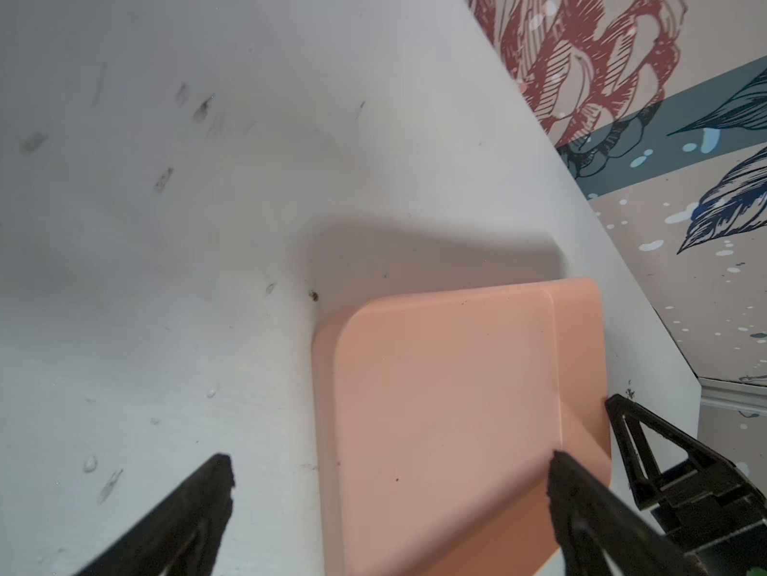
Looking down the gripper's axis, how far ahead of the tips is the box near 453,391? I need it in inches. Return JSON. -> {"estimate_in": 4.6}
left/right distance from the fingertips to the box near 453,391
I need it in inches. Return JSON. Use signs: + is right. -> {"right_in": 1.9}
